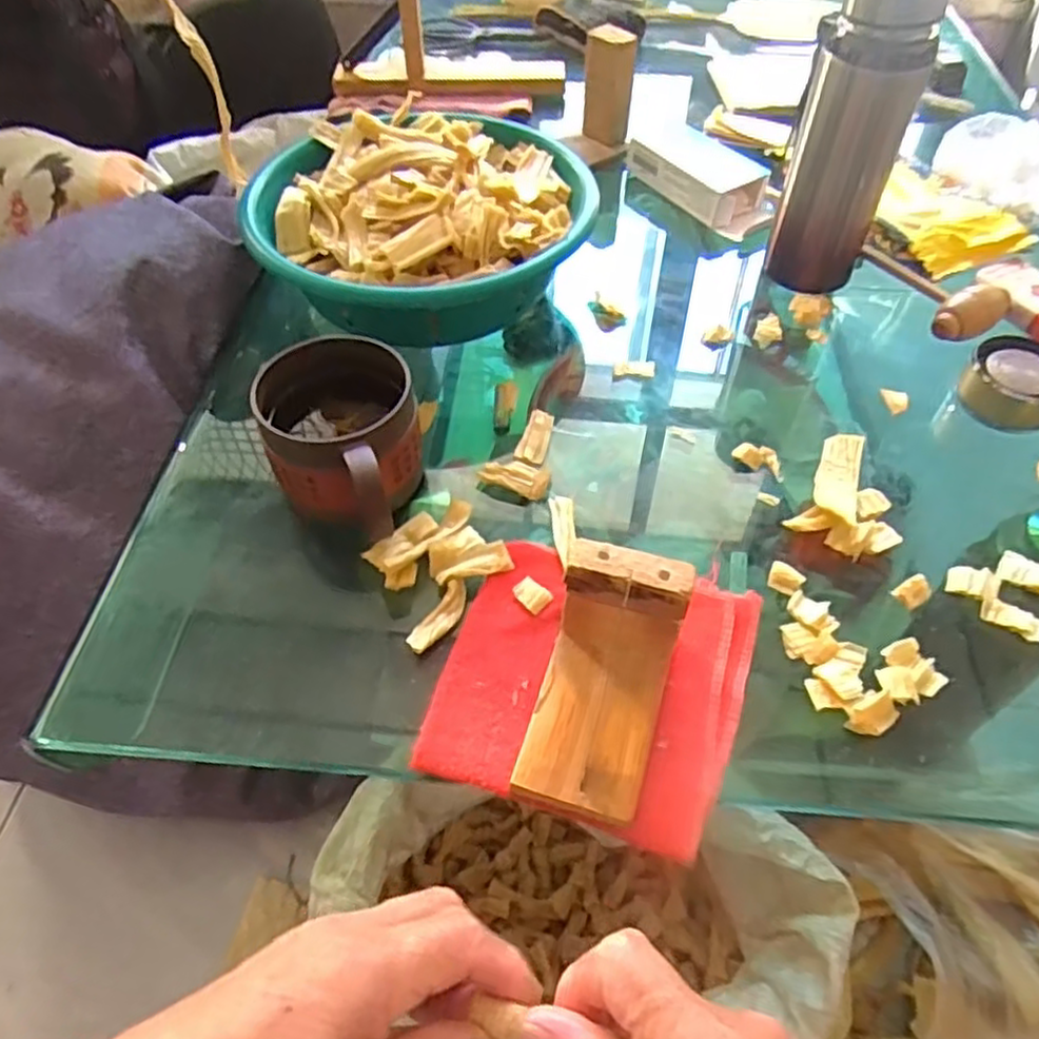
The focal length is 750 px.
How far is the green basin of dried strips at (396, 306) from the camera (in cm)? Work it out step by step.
Opposite edges: (243, 241), (599, 187)
Real size ~ 28.7 cm
Apparent size = sqrt((599 - 243)**2 + (241 - 187)**2) = 360 px
Distance = focal length * real size / apparent size = 750 * 28.7 / 360 = 59.8 cm
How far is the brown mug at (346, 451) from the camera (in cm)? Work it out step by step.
Opposite edges: (370, 339), (370, 542)
Real size ~ 12.7 cm
Apparent size = 542 - 339 = 203 px
Distance = focal length * real size / apparent size = 750 * 12.7 / 203 = 46.9 cm
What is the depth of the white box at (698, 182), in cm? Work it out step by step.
Opposite edges: (630, 140), (769, 217)
Real size ~ 15.1 cm
Apparent size = sqrt((769 - 630)**2 + (217 - 140)**2) = 159 px
Distance = focal length * real size / apparent size = 750 * 15.1 / 159 = 71.2 cm
